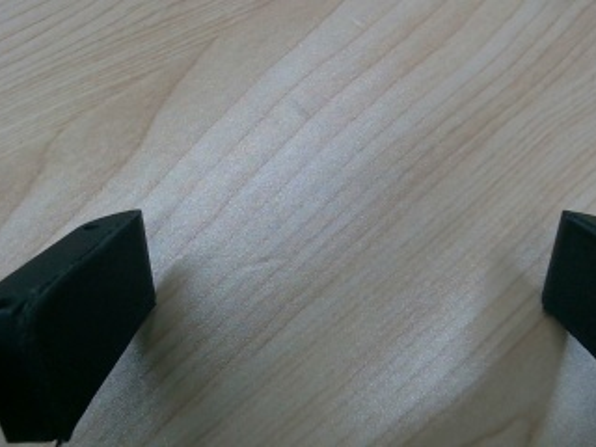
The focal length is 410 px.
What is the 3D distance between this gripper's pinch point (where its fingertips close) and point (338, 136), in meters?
0.021

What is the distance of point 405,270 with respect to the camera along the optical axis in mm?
98

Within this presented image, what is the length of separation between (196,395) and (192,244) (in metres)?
0.035

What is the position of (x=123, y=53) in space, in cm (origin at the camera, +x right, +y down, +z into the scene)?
(-5.5, -5.4, 13.0)

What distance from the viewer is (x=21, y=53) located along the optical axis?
0.132 meters

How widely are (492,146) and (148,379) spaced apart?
0.349ft

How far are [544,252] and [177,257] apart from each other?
0.091 metres

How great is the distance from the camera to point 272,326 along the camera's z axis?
94mm

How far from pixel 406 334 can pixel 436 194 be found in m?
0.038

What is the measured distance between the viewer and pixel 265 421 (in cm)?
8.5

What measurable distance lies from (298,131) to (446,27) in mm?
64

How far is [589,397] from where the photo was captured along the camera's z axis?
0.277ft

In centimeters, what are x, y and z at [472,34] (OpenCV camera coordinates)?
(5.7, -6.2, 12.9)

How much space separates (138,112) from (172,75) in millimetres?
16

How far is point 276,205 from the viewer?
0.348ft

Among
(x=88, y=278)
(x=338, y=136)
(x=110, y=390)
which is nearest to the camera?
(x=88, y=278)

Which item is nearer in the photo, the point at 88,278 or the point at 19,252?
the point at 88,278

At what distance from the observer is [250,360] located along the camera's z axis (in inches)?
3.57

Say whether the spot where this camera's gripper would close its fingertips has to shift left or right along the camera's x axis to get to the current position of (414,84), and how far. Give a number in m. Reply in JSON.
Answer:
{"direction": "right", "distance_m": 0.026}

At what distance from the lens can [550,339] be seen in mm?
90

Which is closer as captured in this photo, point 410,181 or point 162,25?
point 410,181

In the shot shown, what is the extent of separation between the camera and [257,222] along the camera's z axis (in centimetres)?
10.4

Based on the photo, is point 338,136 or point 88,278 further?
point 338,136

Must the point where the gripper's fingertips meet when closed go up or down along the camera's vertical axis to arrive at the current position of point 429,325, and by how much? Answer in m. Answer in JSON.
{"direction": "down", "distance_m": 0.028}

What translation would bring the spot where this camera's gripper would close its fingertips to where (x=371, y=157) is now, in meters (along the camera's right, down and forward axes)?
(0.011, -0.014, 0.004)

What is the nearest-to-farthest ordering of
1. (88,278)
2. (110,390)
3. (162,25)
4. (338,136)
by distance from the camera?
(88,278) < (110,390) < (338,136) < (162,25)

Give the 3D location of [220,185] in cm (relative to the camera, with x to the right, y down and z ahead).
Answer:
(-2.1, -1.0, 10.9)
